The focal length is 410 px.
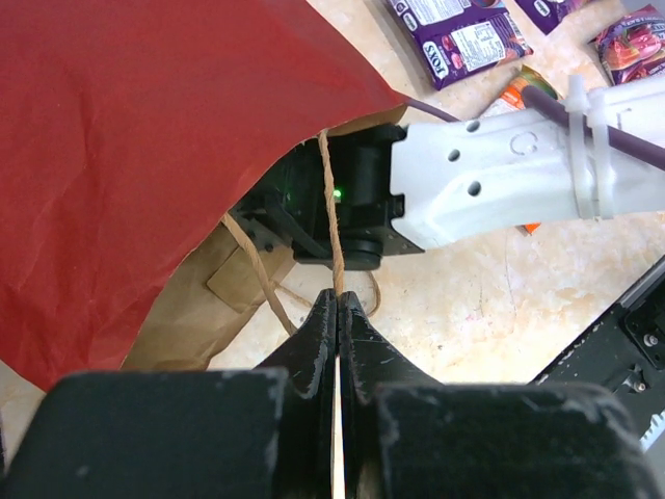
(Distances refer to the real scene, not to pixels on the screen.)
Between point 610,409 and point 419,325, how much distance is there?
0.378 m

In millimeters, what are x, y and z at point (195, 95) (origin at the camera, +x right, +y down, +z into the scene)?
(-75, -82, 212)

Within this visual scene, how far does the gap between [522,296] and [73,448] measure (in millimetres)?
462

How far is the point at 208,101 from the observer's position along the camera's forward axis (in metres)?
0.211

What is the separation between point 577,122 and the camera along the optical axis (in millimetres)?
179

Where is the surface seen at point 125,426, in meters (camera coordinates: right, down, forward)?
(-0.017, 0.014, 0.032)

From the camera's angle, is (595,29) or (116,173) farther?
(595,29)

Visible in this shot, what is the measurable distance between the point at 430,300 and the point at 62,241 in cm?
31.7

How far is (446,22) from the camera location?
0.467 meters

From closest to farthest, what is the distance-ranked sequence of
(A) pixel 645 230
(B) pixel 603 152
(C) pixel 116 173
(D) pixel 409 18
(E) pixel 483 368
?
(B) pixel 603 152 < (C) pixel 116 173 < (E) pixel 483 368 < (D) pixel 409 18 < (A) pixel 645 230

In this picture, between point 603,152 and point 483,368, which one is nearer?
point 603,152

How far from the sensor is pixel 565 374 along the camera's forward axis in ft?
1.395

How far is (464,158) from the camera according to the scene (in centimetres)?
20.5

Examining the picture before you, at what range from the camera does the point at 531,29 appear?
530mm

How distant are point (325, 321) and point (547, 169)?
13.6 centimetres

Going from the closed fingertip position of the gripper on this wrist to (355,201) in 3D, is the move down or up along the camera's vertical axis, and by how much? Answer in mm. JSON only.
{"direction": "up", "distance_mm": 48}

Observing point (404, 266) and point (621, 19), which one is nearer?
point (404, 266)

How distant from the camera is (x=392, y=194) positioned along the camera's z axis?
226 mm

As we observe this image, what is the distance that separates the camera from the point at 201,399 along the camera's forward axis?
3.3 centimetres

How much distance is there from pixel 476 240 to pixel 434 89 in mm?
182

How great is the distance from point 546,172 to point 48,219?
0.793ft

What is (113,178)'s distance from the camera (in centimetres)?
19.7

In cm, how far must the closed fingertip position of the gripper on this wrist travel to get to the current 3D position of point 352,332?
4.7

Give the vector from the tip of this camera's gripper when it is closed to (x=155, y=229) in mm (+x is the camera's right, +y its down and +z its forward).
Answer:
(-86, -29, 39)

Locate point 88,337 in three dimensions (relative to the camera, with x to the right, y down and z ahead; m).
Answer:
(-0.115, 0.040, 0.185)

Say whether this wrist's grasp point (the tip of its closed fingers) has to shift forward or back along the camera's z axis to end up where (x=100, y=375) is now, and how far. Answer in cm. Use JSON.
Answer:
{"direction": "back", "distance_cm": 11.5}

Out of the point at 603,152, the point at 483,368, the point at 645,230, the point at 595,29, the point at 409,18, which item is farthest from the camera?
the point at 595,29
